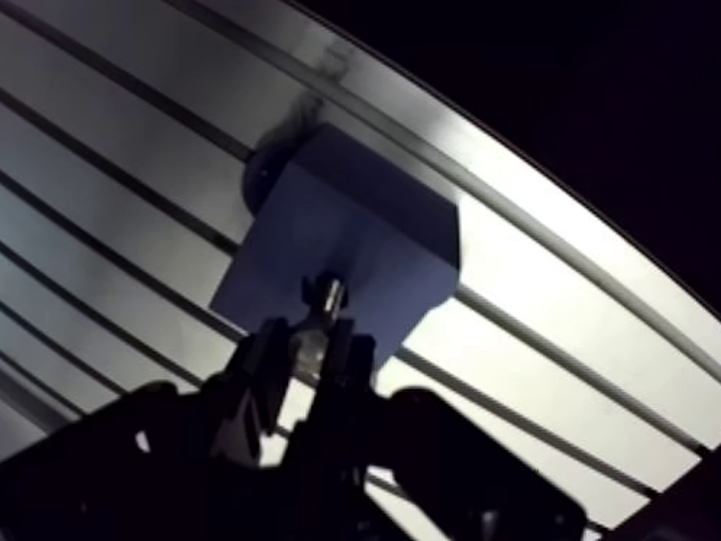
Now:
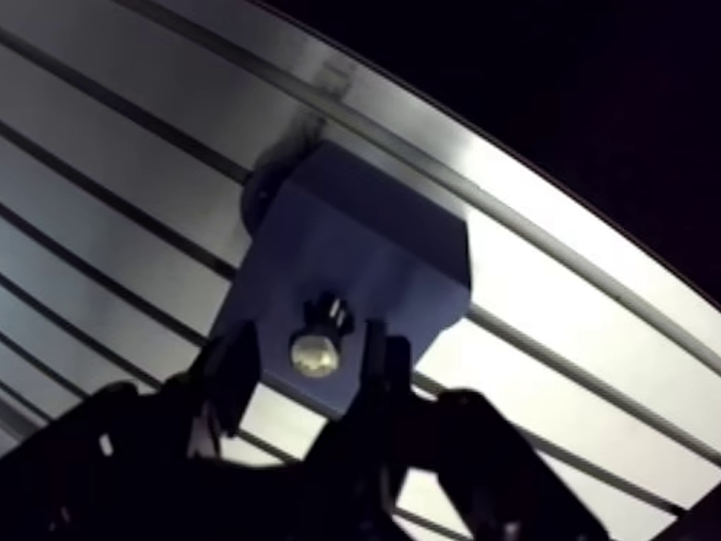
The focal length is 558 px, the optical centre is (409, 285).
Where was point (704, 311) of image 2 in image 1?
[682, 300]
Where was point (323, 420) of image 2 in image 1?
[312, 390]
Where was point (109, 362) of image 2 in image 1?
[105, 330]
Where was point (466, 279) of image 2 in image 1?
[456, 261]
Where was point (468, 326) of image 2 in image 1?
[454, 305]
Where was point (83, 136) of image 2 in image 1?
[88, 110]
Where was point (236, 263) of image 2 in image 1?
[238, 240]
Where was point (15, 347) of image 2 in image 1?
[12, 314]
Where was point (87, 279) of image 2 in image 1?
[87, 249]
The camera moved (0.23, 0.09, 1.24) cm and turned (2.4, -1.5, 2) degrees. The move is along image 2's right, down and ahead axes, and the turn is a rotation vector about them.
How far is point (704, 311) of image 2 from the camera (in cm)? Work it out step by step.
Same point in image 1: (682, 300)
Lens distortion: too large to triangulate
Estimated depth ≈ 26.4 cm
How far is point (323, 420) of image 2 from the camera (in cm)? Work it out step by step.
Same point in image 1: (312, 390)
Lens distortion: small
With the camera's turn undone = (312, 390) rotated by (-2.4, 1.5, -2) degrees = (330, 417)
Disparity in x = 330 - 323 = 7 px, too small to triangulate
Estimated depth ≈ 31.3 cm
